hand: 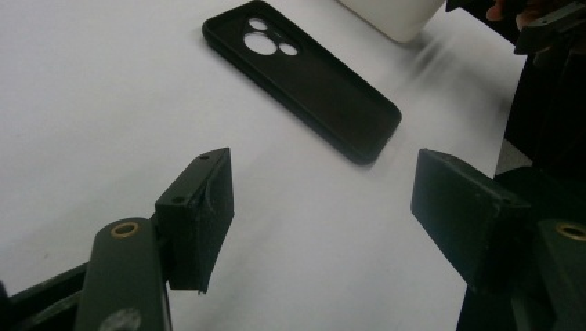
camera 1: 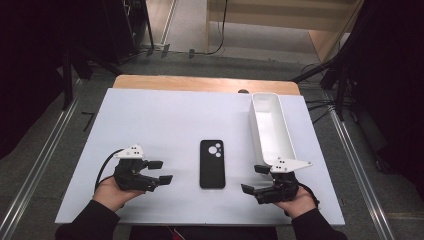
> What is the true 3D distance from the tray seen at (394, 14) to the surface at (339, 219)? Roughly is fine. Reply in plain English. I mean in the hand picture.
In the real scene, the tray seen at (394, 14) and the surface at (339, 219) are separated by 24 centimeters, point to point.
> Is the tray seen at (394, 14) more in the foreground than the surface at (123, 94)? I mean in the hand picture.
nope
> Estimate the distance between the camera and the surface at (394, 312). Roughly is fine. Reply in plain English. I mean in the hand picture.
The surface at (394, 312) appears at a camera distance of 17 centimeters.
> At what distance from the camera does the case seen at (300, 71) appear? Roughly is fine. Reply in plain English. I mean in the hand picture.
The camera sees the case seen at (300, 71) at a depth of 25 centimeters.
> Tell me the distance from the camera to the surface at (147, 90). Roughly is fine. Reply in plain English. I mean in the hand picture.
The surface at (147, 90) appears at a camera distance of 19 centimeters.
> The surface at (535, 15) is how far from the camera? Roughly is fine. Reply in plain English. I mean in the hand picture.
The surface at (535, 15) appears at a camera distance of 27 centimeters.
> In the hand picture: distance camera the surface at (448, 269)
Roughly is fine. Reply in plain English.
From where the picture was taken, the surface at (448, 269) is about 20 centimeters away.
